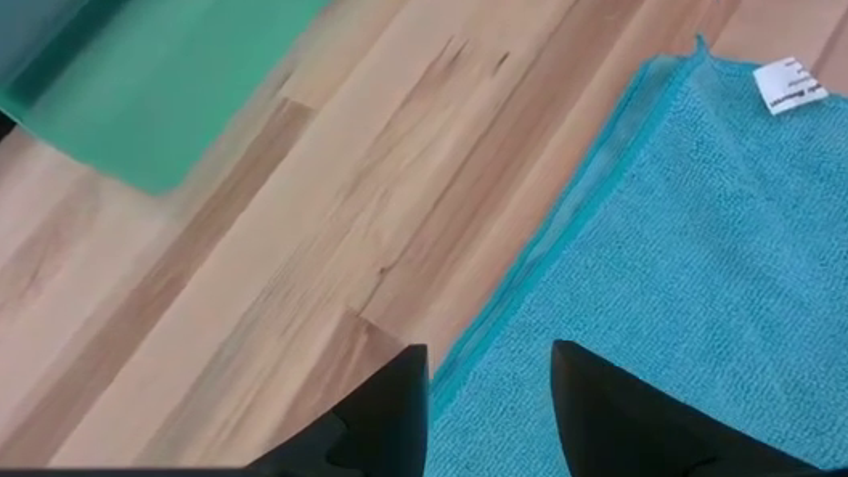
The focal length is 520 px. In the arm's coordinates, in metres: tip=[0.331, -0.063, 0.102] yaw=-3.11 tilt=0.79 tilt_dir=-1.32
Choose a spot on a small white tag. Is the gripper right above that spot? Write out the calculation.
Small white tag: pixel (789, 85)
Going straight down, the gripper lands at: (524, 431)
Error right in the picture ≈ 0.123 m
Error up in the picture ≈ 0.136 m
Picture right, in the arm's axes = (cos(yaw), sin(yaw)) = (cos(-3.11), sin(-3.11)) = (-1.000, -0.032)
Picture up, in the arm's axes = (-sin(yaw), cos(yaw)) = (0.032, -1.000)
Move = error right * picture right + error up * picture up = 0.123 * (-1.000, -0.032) + 0.136 * (0.032, -1.000) = (-0.119, -0.140) m
Goal = tip + move = (0.331, -0.063) + (-0.119, -0.140) = (0.212, -0.203) m
Distance to move = sqrt((-0.119)^2 + (-0.140)^2) = 0.184 m
Lined up (within 0.02 m)? 0.184 >= 0.02, so no
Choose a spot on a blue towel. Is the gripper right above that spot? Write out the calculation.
Blue towel: pixel (731, 260)
Going straight down, the gripper lands at: (524, 431)
Error right in the picture ≈ 0.088 m
Error up in the picture ≈ 0.063 m
Picture right, in the arm's axes = (cos(yaw), sin(yaw)) = (cos(-3.11), sin(-3.11)) = (-1.000, -0.032)
Picture up, in the arm's axes = (-sin(yaw), cos(yaw)) = (0.032, -1.000)
Move = error right * picture right + error up * picture up = 0.088 * (-1.000, -0.032) + 0.063 * (0.032, -1.000) = (-0.086, -0.066) m
Goal = tip + move = (0.331, -0.063) + (-0.086, -0.066) = (0.245, -0.129) m
Distance to move = sqrt((-0.086)^2 + (-0.066)^2) = 0.108 m
Lined up (within 0.02 m)? 0.108 >= 0.02, so no
